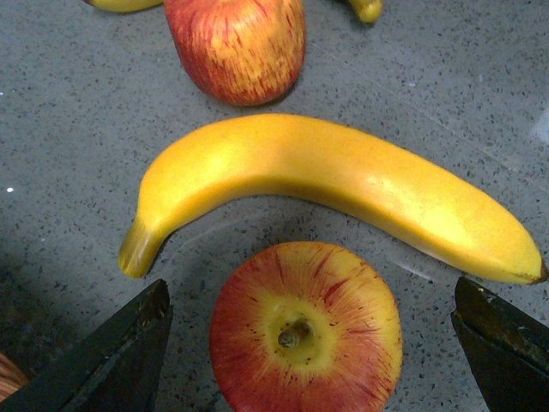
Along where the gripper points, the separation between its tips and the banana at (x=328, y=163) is 6.5 cm.
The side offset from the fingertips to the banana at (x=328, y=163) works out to 1.6 cm to the right.
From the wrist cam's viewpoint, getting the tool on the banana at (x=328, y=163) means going up.
